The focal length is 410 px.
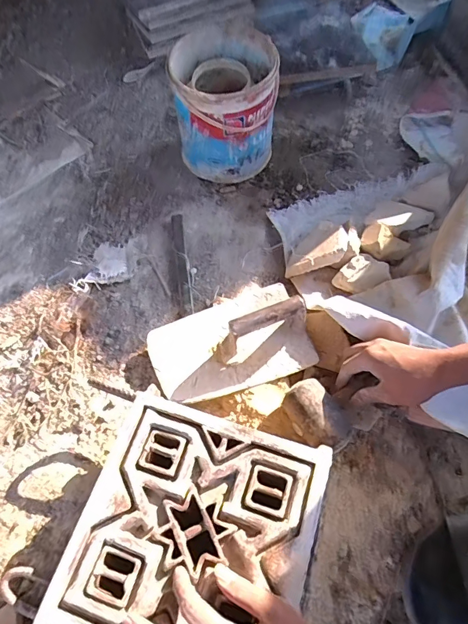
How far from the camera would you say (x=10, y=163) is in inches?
32.86

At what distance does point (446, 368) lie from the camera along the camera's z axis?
0.446 meters

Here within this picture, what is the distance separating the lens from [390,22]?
0.914 metres

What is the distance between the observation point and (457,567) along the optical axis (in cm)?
45.7

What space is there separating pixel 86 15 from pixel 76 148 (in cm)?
46.3

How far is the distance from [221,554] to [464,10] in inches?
41.05

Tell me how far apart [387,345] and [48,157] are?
75.2 centimetres

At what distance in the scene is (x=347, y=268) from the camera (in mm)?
650

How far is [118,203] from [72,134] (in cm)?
22.8

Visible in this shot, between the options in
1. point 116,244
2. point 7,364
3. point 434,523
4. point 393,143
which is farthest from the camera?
point 393,143

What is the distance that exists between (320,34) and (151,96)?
37.9 cm

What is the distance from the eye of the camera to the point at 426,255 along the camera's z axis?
2.142ft

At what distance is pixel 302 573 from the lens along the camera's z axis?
0.385m

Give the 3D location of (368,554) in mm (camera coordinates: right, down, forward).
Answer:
(168, 303, 509)

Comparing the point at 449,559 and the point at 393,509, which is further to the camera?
the point at 393,509

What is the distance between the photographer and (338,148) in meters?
0.823

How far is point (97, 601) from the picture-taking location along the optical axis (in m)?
0.381

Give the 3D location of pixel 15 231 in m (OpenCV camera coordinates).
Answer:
(-0.403, -0.149, 0.753)

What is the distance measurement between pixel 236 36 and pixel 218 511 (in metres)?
0.712

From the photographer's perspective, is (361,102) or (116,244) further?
(361,102)

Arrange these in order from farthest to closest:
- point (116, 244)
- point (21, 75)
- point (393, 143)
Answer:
point (21, 75) → point (393, 143) → point (116, 244)

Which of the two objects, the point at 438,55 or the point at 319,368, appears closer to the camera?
the point at 319,368

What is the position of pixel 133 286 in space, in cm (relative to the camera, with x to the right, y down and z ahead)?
(-17.1, -4.3, 68.9)
